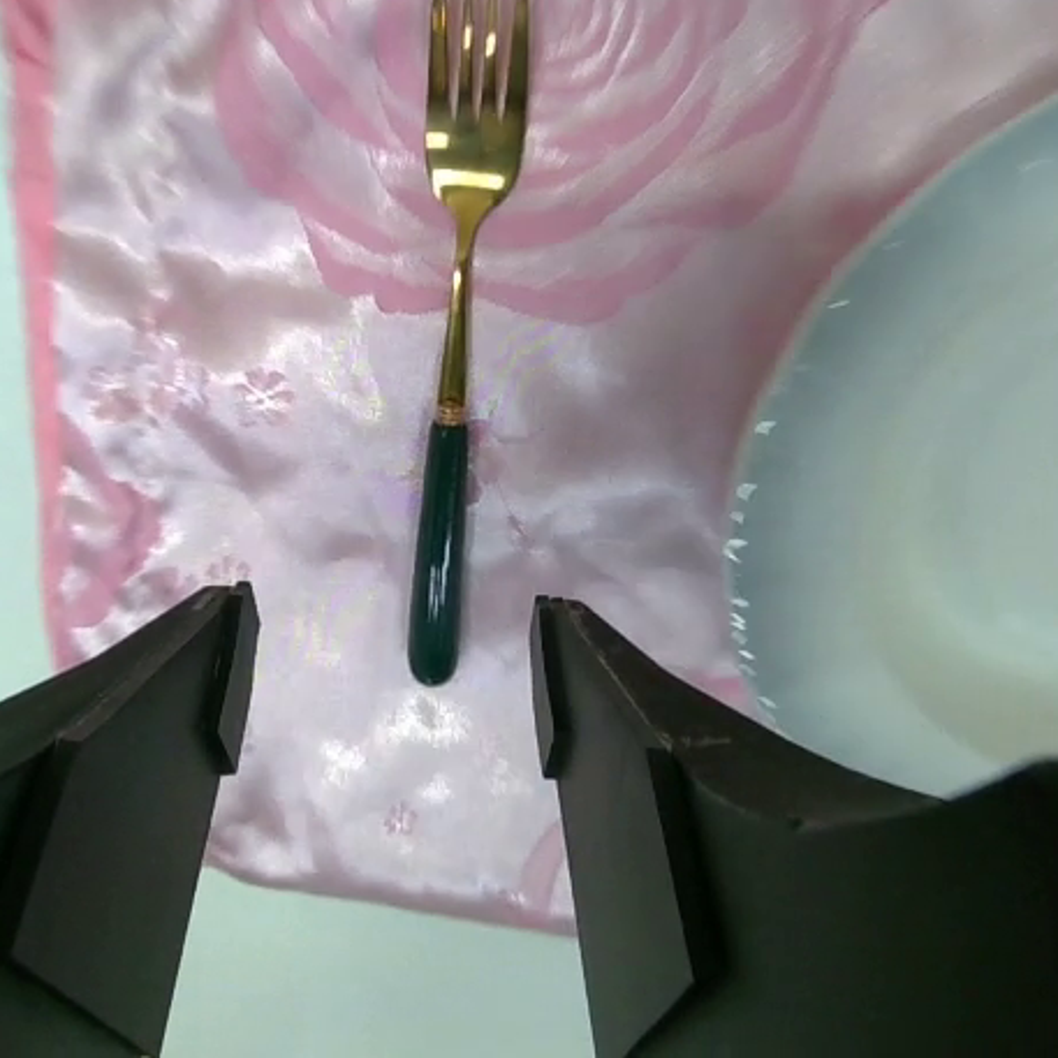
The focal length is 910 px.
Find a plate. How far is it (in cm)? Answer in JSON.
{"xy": [945, 549], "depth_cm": 23.9}
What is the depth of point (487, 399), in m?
0.243
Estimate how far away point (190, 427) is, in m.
0.254
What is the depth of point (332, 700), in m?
0.283
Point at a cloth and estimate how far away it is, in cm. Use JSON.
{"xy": [234, 234], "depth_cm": 23.3}
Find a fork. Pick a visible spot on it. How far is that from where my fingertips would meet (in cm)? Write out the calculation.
Where the fingertips would meet: at (386, 612), depth ≈ 14.9 cm
Fork: at (478, 91), depth ≈ 21.1 cm
Ahead = object depth - fingertip depth = 21.1 - 14.9 = 6.2 cm
Right of the fingertips ≈ 1.9 cm
Down from the fingertips ≈ -11.4 cm
Distance = sqrt(ahead^2 + right^2 + down^2) = sqrt(6.2^2 + 1.9^2 + (-11.4)^2) = 13.1 cm
